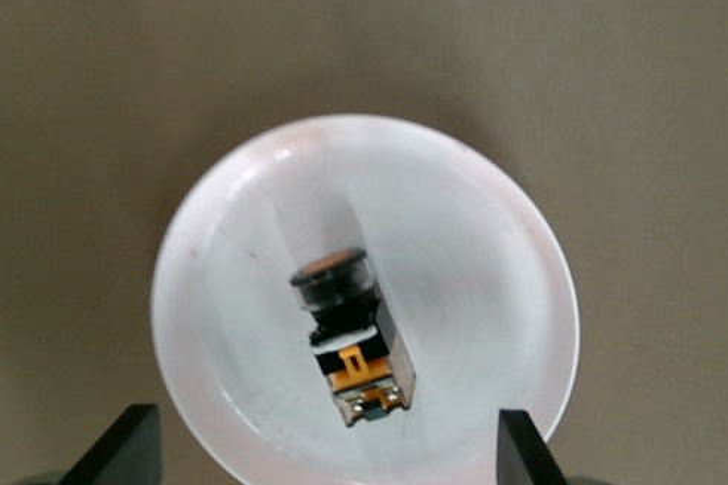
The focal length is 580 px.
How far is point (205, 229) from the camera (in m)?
0.256
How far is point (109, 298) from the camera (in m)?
0.281
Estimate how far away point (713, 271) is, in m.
0.241
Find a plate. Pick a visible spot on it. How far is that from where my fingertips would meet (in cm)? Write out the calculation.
Where the fingertips would meet: pixel (334, 423), depth: about 16.4 cm
Plate: pixel (468, 262), depth: about 24.9 cm
Ahead = object depth - fingertip depth = 24.9 - 16.4 = 8.5 cm
Right of the fingertips: about 5.2 cm
Down from the fingertips: about -3.9 cm
Total distance = sqrt(ahead^2 + right^2 + down^2) = sqrt(8.5^2 + 5.2^2 + (-3.9)^2) = 10.7 cm
